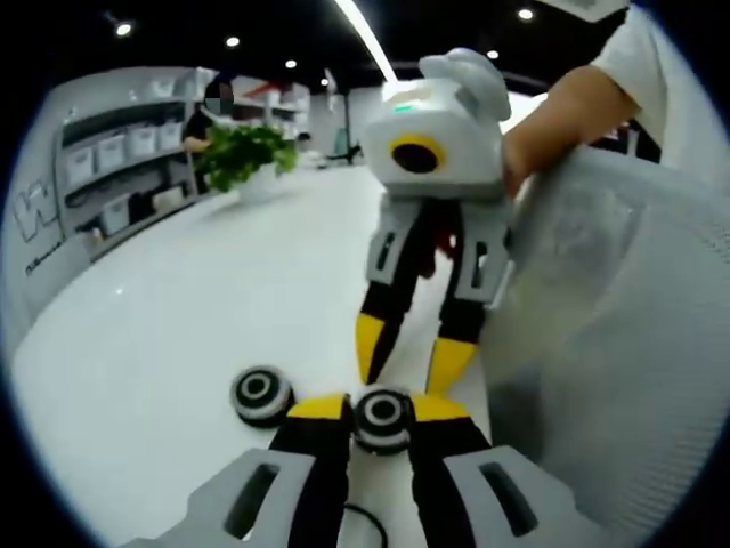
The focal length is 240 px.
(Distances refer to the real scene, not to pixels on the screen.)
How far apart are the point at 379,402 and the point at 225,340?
0.514 ft

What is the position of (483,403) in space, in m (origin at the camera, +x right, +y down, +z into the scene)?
(0.074, 0.082, 0.135)

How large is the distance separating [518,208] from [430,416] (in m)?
0.227

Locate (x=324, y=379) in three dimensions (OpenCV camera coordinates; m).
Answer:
(-0.034, 0.070, 0.161)

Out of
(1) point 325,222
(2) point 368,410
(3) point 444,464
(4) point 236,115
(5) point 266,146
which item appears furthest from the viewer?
(4) point 236,115

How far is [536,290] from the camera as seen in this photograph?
18.3 centimetres

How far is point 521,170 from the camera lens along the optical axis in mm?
165

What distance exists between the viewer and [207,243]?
426mm

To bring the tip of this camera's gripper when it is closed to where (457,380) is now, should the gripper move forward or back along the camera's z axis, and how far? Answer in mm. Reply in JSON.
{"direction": "forward", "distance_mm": 39}

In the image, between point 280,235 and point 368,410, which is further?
point 280,235

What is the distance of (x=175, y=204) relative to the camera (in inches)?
67.40

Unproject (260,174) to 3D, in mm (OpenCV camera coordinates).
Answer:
(-364, -348, 676)

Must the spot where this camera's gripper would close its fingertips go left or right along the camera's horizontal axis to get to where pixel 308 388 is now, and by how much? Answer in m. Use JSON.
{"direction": "left", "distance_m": 0.048}

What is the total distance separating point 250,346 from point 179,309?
142 millimetres

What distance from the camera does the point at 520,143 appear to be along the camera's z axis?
0.162 m

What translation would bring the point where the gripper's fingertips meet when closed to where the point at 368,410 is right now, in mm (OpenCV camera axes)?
(-5, 12, 3)

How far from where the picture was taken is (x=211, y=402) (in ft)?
0.441

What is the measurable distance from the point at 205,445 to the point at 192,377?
0.069 metres

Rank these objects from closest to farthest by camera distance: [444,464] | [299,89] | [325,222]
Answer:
[444,464] < [325,222] < [299,89]

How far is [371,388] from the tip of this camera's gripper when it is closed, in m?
0.022

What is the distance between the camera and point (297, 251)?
35.4 centimetres

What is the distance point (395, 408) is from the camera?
0.388ft

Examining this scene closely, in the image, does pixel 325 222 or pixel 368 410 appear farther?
pixel 325 222

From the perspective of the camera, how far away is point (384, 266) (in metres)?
0.154

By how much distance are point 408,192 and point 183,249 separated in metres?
0.521

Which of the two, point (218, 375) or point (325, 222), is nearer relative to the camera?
point (218, 375)

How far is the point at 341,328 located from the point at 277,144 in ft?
2.273
